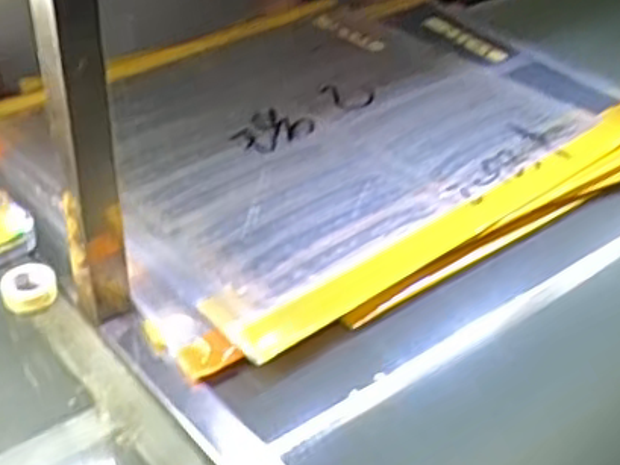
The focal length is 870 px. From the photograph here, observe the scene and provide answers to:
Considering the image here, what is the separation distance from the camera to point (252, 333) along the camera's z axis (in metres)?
0.607

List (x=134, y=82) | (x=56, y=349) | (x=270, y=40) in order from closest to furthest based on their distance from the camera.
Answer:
(x=56, y=349)
(x=134, y=82)
(x=270, y=40)

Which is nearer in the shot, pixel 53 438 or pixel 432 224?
pixel 53 438

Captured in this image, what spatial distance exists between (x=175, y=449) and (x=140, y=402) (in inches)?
1.82

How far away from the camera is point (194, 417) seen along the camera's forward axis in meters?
0.563

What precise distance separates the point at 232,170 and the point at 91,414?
278 millimetres

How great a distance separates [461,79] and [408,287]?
12.86 inches

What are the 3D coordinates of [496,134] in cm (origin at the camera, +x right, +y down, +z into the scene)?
(17.7, -9.4, 82.9)

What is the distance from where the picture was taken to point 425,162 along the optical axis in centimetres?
78.4

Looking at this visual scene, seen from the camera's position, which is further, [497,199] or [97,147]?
[497,199]

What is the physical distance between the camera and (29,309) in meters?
0.631

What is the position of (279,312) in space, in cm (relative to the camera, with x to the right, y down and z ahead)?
(-2.2, 5.8, 62.2)

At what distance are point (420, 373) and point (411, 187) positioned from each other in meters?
0.212

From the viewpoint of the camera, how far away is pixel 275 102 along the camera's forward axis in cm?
86.5

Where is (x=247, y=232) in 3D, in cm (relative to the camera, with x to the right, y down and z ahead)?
(-5.0, 0.0, 70.2)

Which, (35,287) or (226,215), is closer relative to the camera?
(35,287)

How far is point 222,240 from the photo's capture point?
693mm

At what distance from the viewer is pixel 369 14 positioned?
3.411ft

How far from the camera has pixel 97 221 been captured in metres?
0.571

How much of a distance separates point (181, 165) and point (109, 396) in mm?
256

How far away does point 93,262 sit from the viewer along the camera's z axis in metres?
0.596

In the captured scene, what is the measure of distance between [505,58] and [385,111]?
18.0 cm

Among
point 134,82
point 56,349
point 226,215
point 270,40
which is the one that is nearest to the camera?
point 56,349
